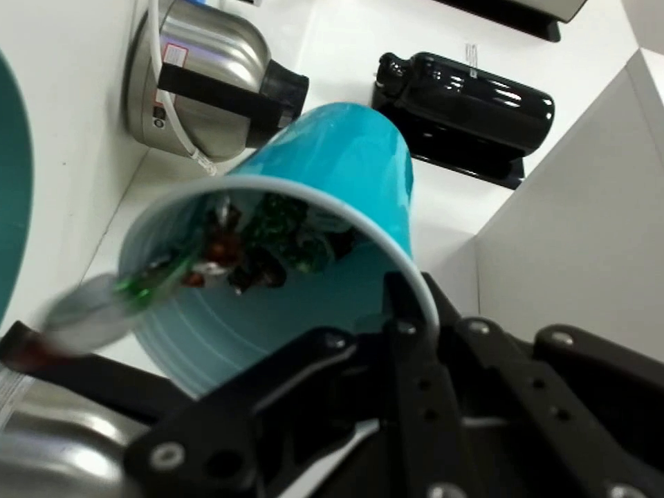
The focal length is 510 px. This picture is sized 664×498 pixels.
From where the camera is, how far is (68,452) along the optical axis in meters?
0.29

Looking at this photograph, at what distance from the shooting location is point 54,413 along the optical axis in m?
0.29

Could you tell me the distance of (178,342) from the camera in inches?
7.12

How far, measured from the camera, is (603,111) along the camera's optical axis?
53.8 cm

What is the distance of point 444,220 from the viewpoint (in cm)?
77.1

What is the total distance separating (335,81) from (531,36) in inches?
21.66

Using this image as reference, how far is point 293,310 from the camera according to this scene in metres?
0.21

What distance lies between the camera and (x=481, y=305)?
0.69m

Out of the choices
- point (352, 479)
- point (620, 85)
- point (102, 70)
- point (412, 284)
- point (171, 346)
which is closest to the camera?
point (352, 479)

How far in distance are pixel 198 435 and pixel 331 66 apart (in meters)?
0.88

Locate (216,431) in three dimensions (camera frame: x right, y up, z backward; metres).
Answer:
(-0.021, -0.033, -0.090)

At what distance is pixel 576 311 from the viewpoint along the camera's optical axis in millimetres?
490

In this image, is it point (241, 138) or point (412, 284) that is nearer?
point (412, 284)

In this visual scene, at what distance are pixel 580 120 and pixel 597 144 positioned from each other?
0.06 m

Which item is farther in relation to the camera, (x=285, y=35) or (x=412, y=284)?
(x=285, y=35)

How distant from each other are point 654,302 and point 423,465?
406mm

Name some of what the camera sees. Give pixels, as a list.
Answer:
- light-blue cup (347, 152)

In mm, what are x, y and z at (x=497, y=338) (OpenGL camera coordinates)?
(40, -22, -125)
